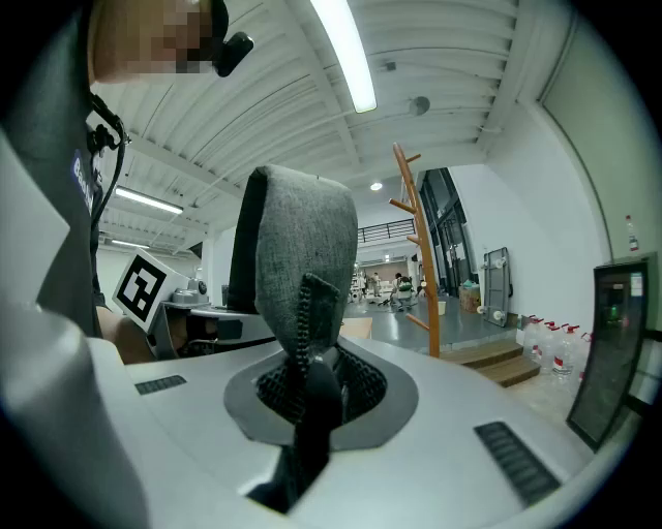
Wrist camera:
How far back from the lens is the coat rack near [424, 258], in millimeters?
449
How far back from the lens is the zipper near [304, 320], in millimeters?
76
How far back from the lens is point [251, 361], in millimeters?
69
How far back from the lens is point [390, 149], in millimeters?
1755
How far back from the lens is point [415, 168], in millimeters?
1851
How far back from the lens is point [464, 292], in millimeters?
2617
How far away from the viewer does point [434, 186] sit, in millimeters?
4064
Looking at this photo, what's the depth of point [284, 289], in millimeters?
76
